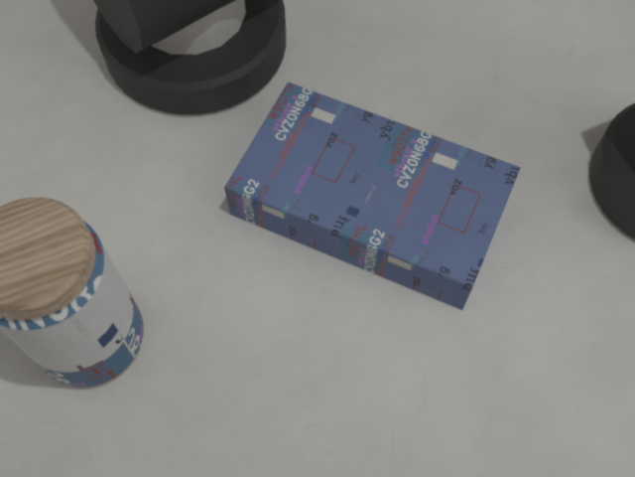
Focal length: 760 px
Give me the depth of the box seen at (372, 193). 47.8 centimeters.
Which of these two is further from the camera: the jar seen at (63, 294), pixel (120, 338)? Pixel (120, 338).
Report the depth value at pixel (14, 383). 46.0 centimeters.
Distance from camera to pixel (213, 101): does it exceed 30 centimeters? Yes.
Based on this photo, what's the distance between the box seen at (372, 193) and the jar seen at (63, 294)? 20.4 centimeters.
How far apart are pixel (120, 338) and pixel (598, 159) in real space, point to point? 32.8 centimeters.
